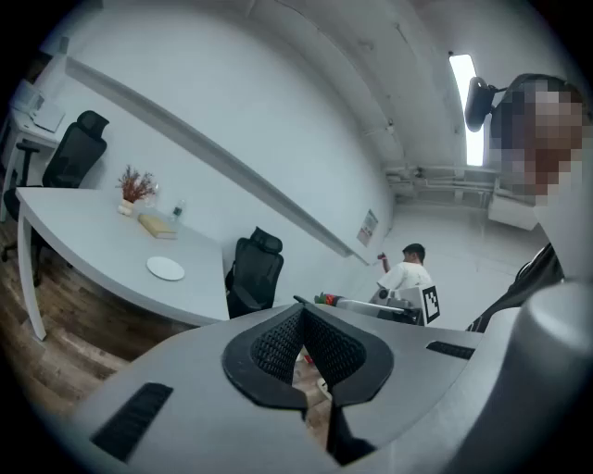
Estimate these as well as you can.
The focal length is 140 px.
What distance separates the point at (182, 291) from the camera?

1.3 ft

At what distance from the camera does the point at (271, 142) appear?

3.8 ft

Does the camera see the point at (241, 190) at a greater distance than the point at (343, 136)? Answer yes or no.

No

